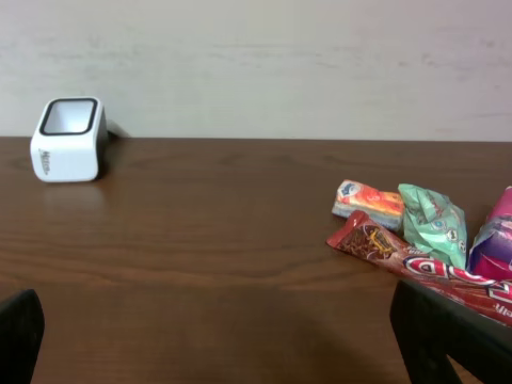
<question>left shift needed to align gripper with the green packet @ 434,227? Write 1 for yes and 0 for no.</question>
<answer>0</answer>
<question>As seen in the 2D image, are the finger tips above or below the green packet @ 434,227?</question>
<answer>below</answer>
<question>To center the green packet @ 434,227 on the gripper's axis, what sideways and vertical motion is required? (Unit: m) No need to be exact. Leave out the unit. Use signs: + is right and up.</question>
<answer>(0.22, -0.10)</answer>
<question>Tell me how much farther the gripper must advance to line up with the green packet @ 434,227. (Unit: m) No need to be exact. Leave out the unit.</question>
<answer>0.22</answer>
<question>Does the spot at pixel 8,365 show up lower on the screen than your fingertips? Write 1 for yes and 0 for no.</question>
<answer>1</answer>
